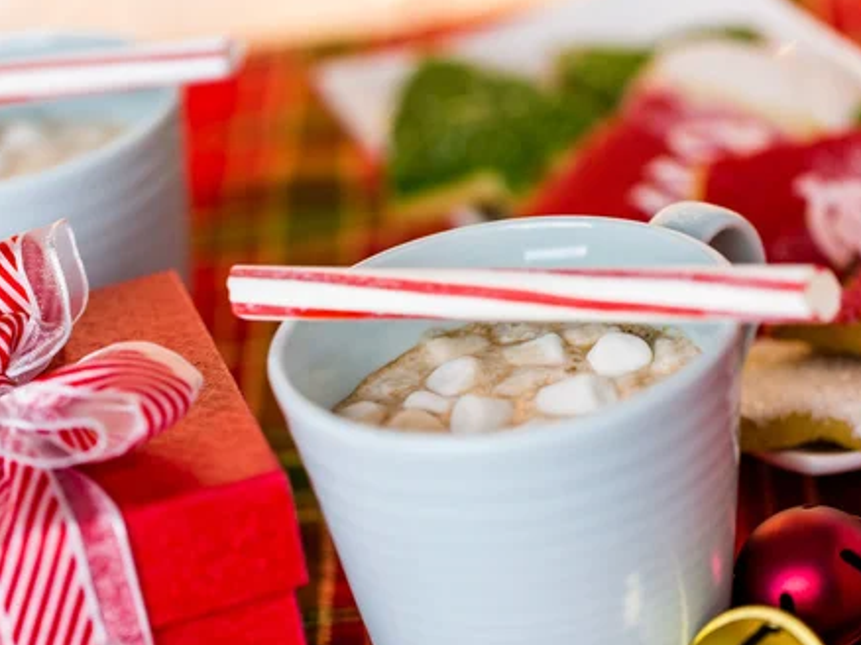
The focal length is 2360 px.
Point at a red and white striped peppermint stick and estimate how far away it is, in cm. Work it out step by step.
Position in the image: (535, 293)
Opposite edges: (234, 293), (836, 293)
Size in pixels = 836 − 234 = 602 px
True size ≈ 10.9 cm
Depth = focal length × true size ÷ size in pixels = 2360 × 10.9 ÷ 602 = 42.7 cm
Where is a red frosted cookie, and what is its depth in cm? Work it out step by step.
Position in the image: (649, 156)
Opposite edges: (521, 209), (767, 118)
Size in pixels = √((767 − 521)² + (209 − 118)²) = 262 px
True size ≈ 7.2 cm
Depth = focal length × true size ÷ size in pixels = 2360 × 7.2 ÷ 262 = 64.9 cm
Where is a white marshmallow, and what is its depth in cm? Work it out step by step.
Position in the image: (574, 396)
Opposite edges: (535, 404), (614, 390)
Size in pixels = √((614 − 535)² + (404 − 390)²) = 80 px
True size ≈ 1.4 cm
Depth = focal length × true size ÷ size in pixels = 2360 × 1.4 ÷ 80 = 41.3 cm
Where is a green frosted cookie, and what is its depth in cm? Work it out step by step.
Position in the image: (474, 136)
Opposite edges: (390, 156), (586, 115)
Size in pixels = √((586 − 390)² + (156 − 115)²) = 200 px
True size ≈ 6.0 cm
Depth = focal length × true size ÷ size in pixels = 2360 × 6.0 ÷ 200 = 70.8 cm
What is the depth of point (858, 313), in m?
0.52
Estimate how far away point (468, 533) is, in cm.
41.5
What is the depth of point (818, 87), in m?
0.68
